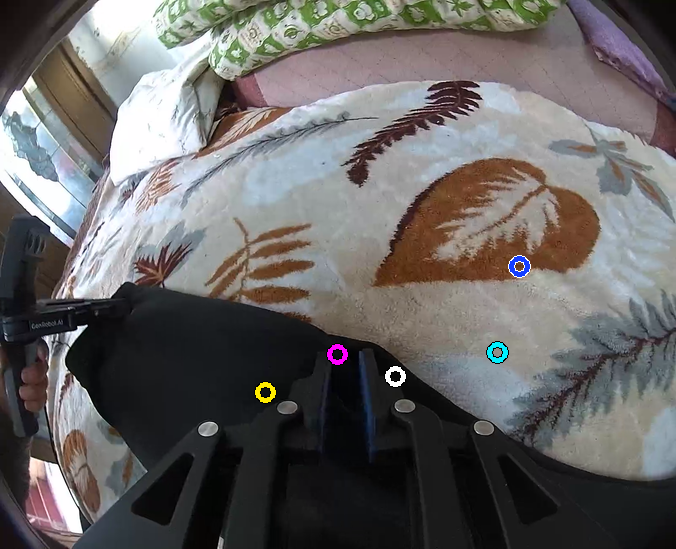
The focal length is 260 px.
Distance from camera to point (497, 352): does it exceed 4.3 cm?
Yes
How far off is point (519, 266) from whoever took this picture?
Approximately 11.9 cm
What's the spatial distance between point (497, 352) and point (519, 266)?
Approximately 5.0 cm
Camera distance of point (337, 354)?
Approximately 12.3 cm
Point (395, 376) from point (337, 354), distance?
Approximately 3.0 cm
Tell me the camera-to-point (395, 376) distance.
Approximately 11.2 cm
